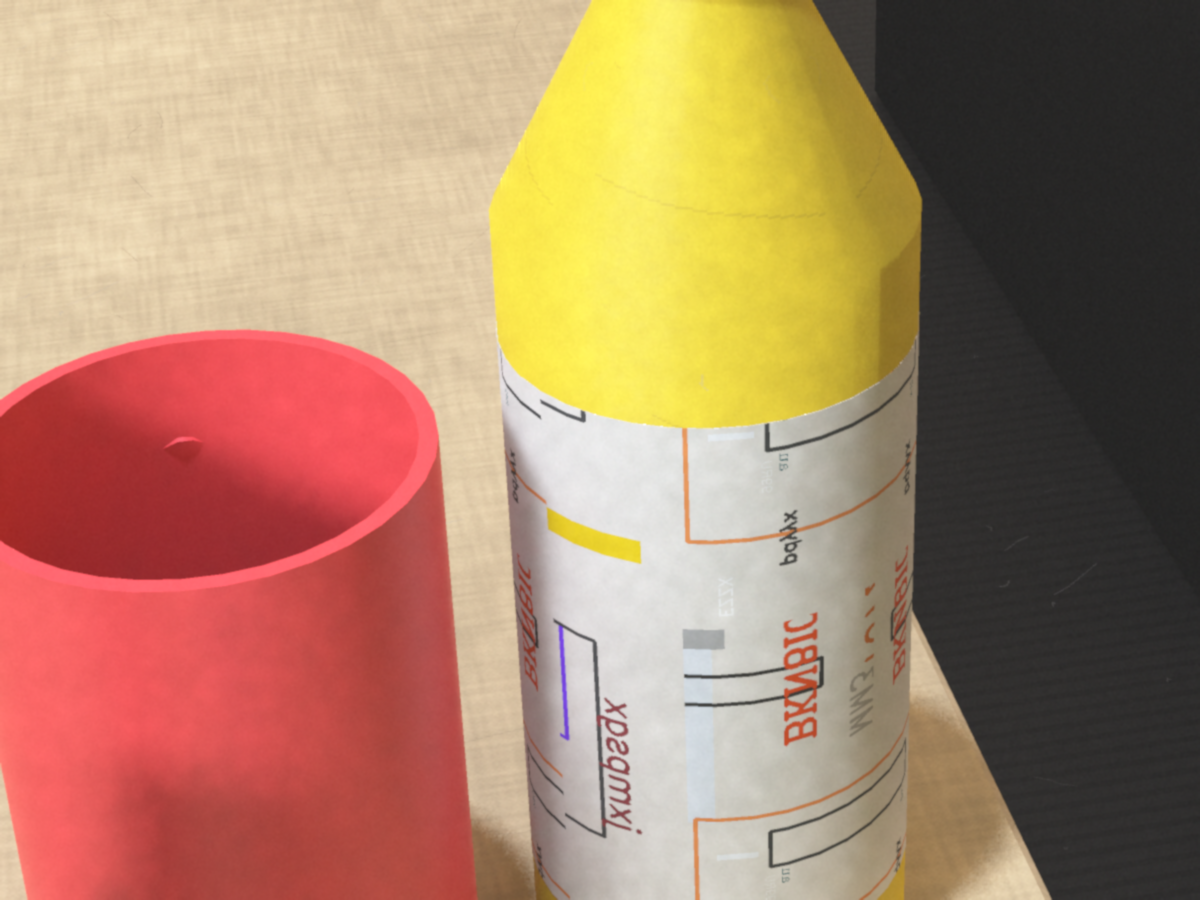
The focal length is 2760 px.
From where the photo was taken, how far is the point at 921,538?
177.4 centimetres

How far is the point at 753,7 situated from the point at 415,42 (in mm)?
444

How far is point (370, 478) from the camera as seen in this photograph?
0.456 metres

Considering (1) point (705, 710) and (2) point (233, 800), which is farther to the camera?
(1) point (705, 710)

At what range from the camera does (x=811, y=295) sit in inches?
15.88

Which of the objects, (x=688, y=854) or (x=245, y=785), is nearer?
(x=245, y=785)

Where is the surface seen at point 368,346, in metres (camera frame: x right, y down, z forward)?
(-0.057, -0.025, 0.678)

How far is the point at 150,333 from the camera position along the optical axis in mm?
688

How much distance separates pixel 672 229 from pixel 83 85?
452mm

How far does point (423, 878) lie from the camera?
0.442 m

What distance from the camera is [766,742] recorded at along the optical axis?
44.4cm

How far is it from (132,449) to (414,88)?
0.362m

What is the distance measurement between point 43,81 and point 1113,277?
3.560 feet

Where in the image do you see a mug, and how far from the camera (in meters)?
(242, 673), 0.401 meters

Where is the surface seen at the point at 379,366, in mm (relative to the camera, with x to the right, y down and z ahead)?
(-35, -13, 443)

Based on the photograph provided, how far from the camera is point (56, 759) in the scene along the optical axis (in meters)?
0.416

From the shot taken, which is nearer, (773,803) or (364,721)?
(364,721)

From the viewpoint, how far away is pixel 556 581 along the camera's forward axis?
17.33 inches
